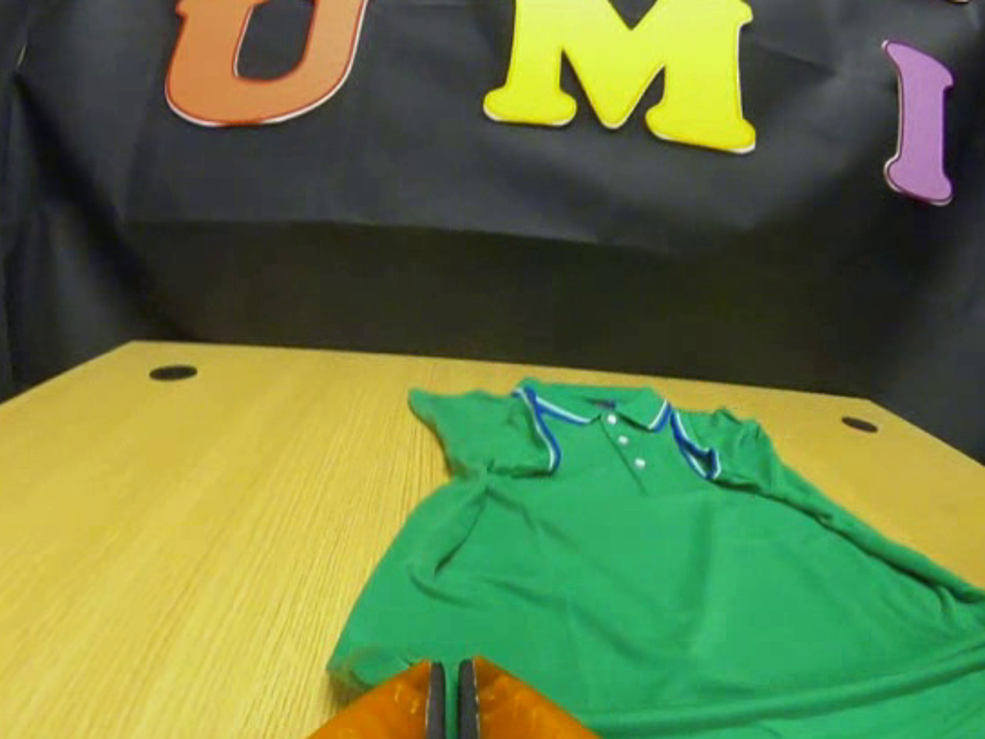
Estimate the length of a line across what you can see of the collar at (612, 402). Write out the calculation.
Physical size ≈ 14.2 cm
Edges: (523, 386), (667, 412)
Size in pixels = √((667 − 523)² + (412 − 386)²) = 146 px
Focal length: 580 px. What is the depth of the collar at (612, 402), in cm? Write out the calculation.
Distance = focal length × physical size ÷ size in pixels = 580 × 14.2 ÷ 146 = 56.4 cm
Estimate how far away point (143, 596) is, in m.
0.24
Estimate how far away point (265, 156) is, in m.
0.60
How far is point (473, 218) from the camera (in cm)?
62.8
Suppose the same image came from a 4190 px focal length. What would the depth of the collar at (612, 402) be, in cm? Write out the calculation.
Distance = focal length × physical size ÷ size in pixels = 4190 × 14.2 ÷ 146 = 407.5 cm
